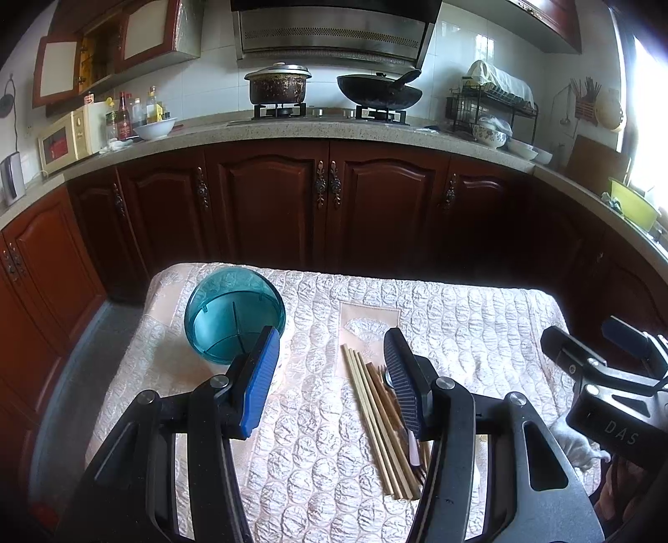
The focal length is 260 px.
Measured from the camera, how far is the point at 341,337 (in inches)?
15.85

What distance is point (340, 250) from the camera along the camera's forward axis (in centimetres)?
92.7

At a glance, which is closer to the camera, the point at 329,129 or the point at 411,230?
the point at 329,129

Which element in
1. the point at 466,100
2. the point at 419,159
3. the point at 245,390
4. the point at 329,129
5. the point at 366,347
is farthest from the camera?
the point at 466,100

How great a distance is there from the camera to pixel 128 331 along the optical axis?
3.113ft

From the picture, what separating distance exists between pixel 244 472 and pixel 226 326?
18.9cm

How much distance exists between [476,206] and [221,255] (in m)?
0.984

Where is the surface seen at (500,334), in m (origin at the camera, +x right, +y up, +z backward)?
(0.312, -0.112, -0.390)

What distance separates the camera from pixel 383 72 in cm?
96.1

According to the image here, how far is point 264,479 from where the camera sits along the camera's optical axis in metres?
0.220

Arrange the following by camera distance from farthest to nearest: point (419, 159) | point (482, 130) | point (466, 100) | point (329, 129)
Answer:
point (466, 100), point (482, 130), point (419, 159), point (329, 129)

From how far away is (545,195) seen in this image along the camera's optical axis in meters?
0.666

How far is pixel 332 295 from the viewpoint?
1.408 ft

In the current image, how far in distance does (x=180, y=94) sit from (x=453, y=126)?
1466 millimetres

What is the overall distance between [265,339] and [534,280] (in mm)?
1050

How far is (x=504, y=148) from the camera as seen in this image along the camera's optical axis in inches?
34.01

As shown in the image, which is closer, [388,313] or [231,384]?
[231,384]

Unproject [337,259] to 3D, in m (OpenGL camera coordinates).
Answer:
(0.023, 0.052, -0.949)

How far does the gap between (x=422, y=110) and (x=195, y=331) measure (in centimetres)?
138.2

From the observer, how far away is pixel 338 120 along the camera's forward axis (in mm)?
700

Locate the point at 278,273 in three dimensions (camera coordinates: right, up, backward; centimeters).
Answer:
(-9.3, -0.1, -44.9)

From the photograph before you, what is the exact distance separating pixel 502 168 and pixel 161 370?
1.117 metres

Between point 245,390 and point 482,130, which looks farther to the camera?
point 482,130
